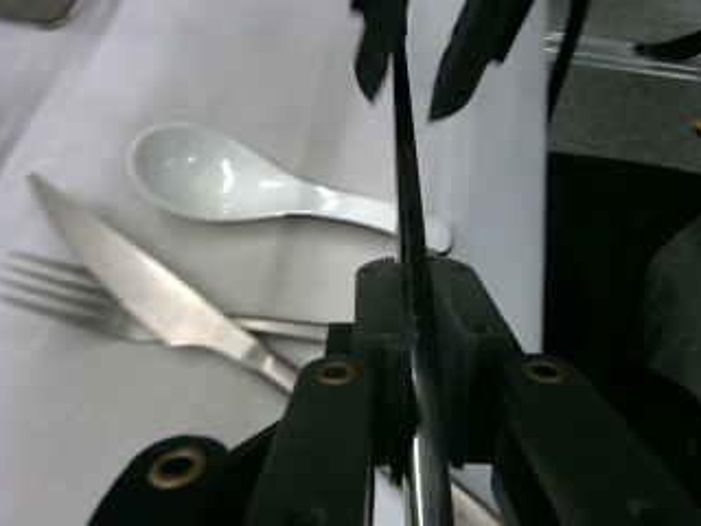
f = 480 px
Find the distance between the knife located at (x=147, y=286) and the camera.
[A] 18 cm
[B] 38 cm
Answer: [A]
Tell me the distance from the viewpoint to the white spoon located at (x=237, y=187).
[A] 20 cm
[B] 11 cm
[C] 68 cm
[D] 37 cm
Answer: [A]
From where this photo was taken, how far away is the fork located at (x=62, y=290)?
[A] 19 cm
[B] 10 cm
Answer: [A]
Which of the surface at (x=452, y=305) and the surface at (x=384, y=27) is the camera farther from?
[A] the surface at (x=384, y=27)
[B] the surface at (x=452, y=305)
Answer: [A]
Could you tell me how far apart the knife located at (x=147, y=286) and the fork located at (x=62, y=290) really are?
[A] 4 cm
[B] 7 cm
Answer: [A]
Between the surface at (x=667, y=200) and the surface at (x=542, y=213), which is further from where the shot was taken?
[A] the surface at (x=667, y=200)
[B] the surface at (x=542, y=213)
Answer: [A]
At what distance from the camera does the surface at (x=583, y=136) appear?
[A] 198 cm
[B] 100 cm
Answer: [B]
